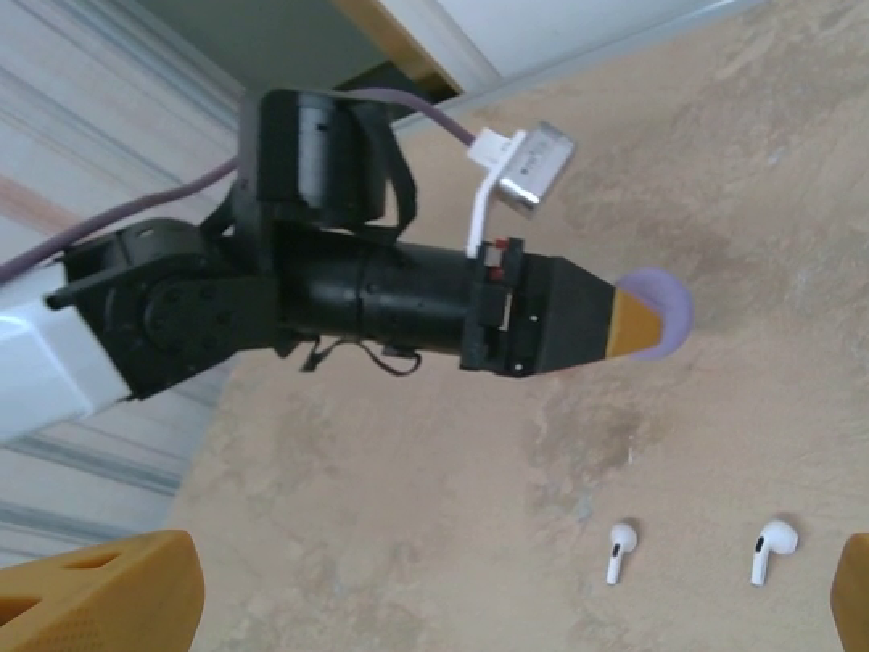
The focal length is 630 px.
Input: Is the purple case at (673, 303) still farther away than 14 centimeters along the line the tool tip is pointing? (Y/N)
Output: Y
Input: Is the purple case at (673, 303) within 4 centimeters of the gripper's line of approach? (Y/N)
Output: N
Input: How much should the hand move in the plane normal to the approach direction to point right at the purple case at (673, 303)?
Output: right: 8.2 centimeters, down: 5.9 centimeters
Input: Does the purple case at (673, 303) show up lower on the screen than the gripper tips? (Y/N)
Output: N
